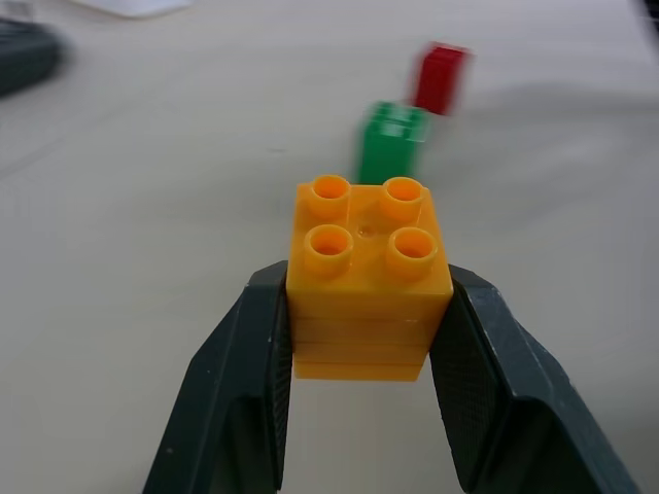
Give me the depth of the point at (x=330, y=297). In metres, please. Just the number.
0.079
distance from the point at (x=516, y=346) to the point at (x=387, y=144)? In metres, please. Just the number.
0.168
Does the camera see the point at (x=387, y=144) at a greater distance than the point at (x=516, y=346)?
yes
